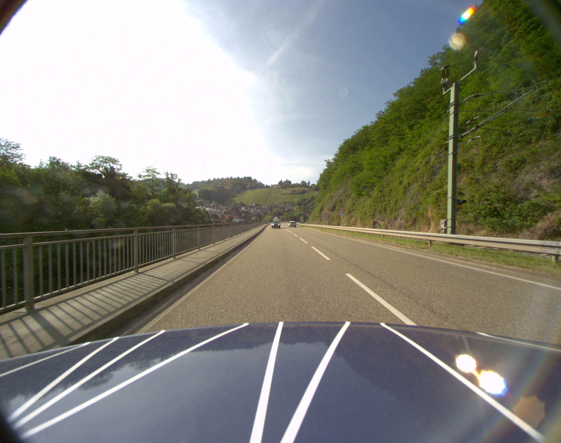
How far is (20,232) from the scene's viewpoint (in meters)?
20.3

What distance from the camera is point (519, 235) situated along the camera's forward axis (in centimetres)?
1279

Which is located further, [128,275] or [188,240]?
[188,240]

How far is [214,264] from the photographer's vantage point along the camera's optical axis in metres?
7.14

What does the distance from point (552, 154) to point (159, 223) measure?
57316 mm

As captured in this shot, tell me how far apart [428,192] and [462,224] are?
205 inches

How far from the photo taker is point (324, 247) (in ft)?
37.9

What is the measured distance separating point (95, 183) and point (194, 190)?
38.2 meters

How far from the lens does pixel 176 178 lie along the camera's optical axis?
2698 inches

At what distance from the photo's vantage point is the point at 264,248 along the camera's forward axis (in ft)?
39.6

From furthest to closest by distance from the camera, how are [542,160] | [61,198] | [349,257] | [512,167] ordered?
[61,198] → [512,167] → [542,160] → [349,257]

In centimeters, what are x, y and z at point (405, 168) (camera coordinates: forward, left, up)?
(2785, -1752, 775)

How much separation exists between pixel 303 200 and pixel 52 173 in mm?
48315

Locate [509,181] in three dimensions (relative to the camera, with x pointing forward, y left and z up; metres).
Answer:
(14.18, -16.37, 3.03)

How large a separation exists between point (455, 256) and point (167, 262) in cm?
1011

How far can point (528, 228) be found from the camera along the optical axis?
12631mm

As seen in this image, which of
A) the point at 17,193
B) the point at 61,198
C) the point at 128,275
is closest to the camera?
the point at 128,275

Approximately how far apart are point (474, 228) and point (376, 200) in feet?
51.9

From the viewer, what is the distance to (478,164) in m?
16.6

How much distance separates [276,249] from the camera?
1187 centimetres

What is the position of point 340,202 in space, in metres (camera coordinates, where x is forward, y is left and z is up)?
(48.69, -14.62, 5.33)

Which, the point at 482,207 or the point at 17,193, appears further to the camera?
the point at 17,193
